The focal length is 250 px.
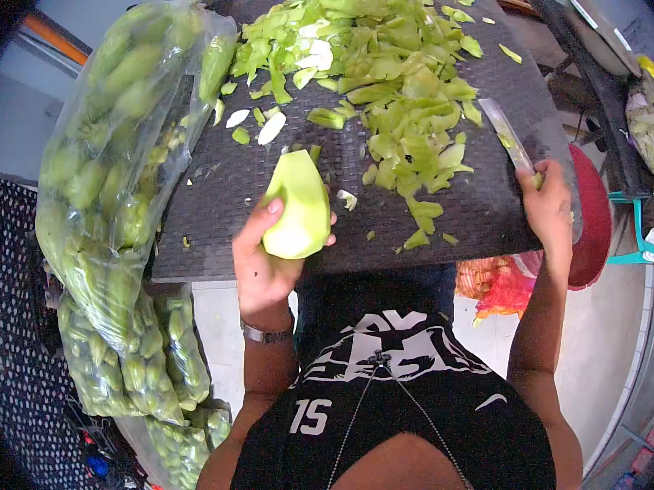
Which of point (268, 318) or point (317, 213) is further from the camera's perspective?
point (268, 318)

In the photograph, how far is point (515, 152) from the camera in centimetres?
30.1

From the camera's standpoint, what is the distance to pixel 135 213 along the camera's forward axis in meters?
0.316

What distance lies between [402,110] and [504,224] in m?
0.237

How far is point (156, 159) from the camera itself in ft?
1.251

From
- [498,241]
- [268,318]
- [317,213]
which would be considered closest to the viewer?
[317,213]

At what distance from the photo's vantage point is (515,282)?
0.619m

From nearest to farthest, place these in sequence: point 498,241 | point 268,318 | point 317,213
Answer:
point 317,213 → point 268,318 → point 498,241

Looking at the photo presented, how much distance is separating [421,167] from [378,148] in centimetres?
6.8

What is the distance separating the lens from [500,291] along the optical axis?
0.632 metres

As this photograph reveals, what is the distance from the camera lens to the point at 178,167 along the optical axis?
1.251ft

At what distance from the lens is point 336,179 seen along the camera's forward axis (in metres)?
0.356

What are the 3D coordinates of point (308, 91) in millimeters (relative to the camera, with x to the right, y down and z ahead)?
(-35, -255, 365)

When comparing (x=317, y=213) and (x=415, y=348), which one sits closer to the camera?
(x=317, y=213)

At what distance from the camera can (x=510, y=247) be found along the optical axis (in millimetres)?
325

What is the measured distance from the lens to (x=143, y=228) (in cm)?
33.8

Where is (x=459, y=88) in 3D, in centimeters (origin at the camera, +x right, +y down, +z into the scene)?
(21.8, -26.4, 32.1)

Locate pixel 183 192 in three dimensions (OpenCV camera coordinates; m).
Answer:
(-0.252, -0.090, 0.383)

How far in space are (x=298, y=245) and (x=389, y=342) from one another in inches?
8.17

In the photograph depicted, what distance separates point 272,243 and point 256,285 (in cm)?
5.0

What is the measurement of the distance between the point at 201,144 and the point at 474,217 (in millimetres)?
465

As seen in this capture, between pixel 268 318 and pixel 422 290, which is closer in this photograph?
pixel 268 318

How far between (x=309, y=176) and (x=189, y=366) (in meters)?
1.150
